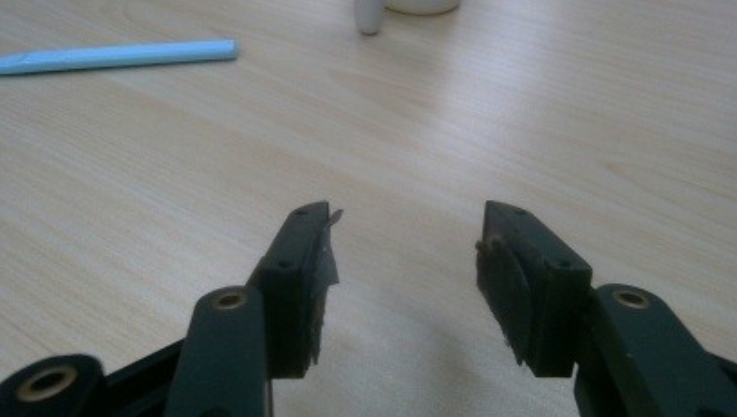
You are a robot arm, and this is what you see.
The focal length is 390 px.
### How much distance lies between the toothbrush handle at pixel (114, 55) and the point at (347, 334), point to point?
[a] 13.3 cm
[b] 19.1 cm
[b] 19.1 cm

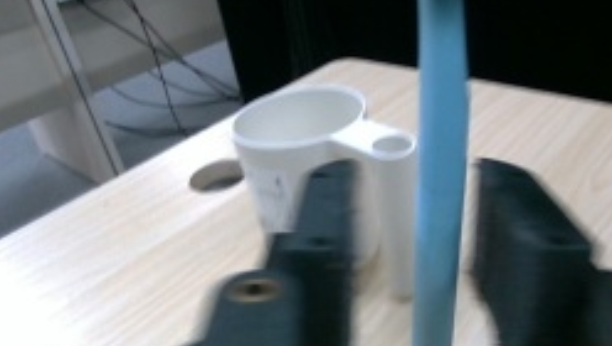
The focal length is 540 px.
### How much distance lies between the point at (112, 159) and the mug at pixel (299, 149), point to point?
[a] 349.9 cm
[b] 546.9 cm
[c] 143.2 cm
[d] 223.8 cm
[c] 143.2 cm

